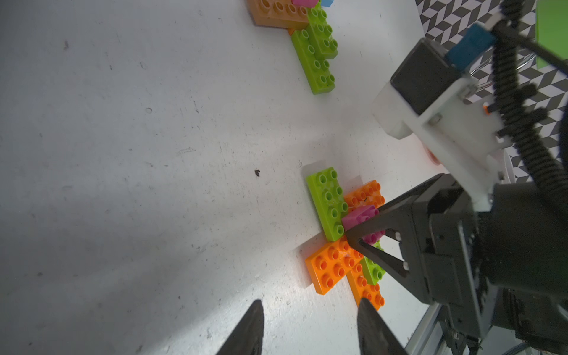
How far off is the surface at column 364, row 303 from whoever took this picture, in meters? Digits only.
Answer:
0.086
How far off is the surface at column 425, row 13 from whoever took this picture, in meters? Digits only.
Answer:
0.552
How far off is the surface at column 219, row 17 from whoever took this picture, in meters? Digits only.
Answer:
0.175
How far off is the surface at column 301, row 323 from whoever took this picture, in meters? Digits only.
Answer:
0.176
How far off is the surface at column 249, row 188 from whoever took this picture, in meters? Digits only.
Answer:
0.167
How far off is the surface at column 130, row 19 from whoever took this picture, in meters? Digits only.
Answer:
0.135
